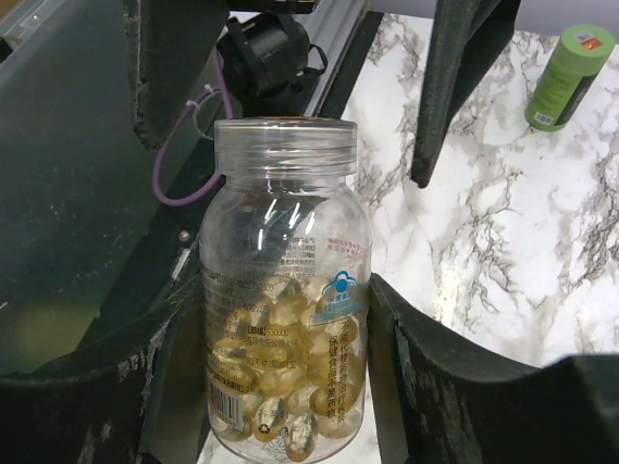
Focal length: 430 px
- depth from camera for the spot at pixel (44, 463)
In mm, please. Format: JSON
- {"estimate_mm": 55}
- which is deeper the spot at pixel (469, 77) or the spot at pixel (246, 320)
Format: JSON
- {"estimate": "spot at pixel (469, 77)"}
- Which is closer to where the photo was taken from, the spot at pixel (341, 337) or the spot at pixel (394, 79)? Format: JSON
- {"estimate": "spot at pixel (341, 337)"}
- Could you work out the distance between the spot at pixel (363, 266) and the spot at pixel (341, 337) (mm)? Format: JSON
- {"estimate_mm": 20}
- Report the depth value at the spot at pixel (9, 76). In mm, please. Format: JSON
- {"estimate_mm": 635}
